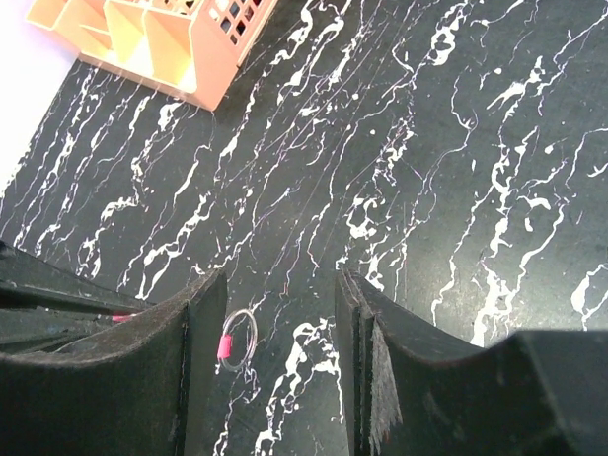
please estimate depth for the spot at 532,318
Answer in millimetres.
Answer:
299
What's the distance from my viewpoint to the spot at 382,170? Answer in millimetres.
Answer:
379
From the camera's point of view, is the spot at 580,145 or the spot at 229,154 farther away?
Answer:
spot at 229,154
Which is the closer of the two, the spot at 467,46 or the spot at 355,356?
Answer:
spot at 355,356
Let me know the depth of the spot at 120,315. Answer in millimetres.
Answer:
198
